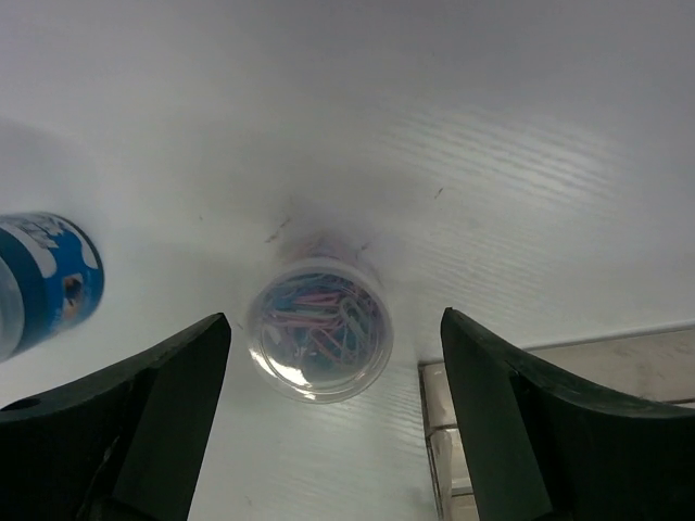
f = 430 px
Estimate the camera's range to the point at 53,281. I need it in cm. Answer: Approximately 19 centimeters.
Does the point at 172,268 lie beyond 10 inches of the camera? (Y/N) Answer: N.
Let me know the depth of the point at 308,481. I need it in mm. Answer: Somewhere near 239 millimeters.
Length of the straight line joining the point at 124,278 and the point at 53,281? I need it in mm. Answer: Roughly 39 millimeters.
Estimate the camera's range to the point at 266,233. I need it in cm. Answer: The depth is 21 centimeters.
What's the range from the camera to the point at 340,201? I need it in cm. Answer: Maybe 20 centimeters.
